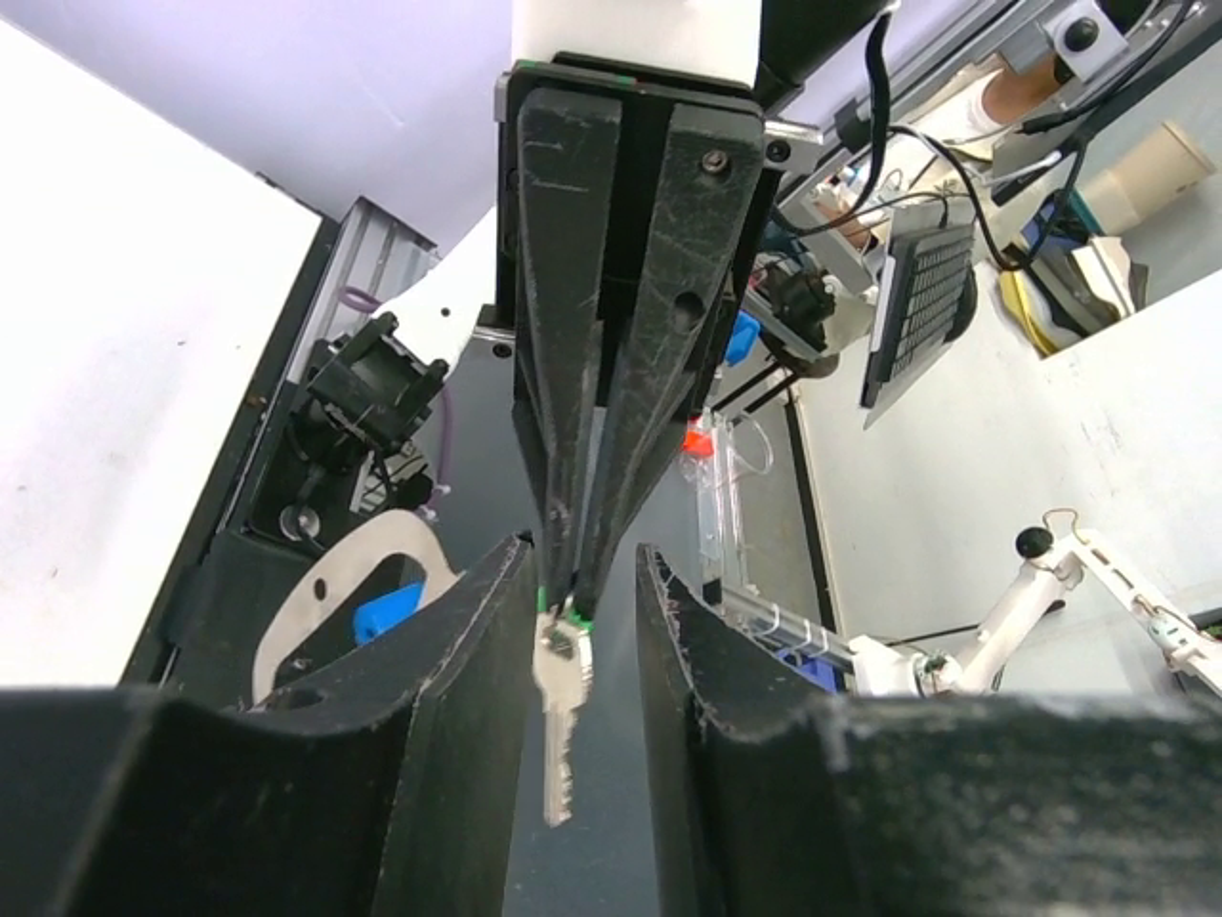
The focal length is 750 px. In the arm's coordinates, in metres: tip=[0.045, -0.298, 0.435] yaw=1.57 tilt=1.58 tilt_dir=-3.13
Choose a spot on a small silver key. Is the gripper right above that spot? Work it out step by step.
Small silver key: at (562, 644)
Spot straight below the gripper: (72, 875)
Error right in the image: about 0.025 m
Error up in the image: about 0.002 m
Image right, in the arm's axes = (cos(yaw), sin(yaw)) = (cos(1.57), sin(1.57)) = (0.001, 1.000)
Image up, in the arm's axes = (-sin(yaw), cos(yaw)) = (-1.000, 0.001)
Move = error right * image right + error up * image up = 0.025 * (0.001, 1.000) + 0.002 * (-1.000, 0.001) = (-0.002, 0.025) m
Target = tip + move = (0.045, -0.298) + (-0.002, 0.025) = (0.043, -0.273) m
Length of the move = sqrt((-0.002)^2 + 0.025^2) = 0.025 m
Lined up (within 0.02 m)? 0.025 >= 0.02, so no
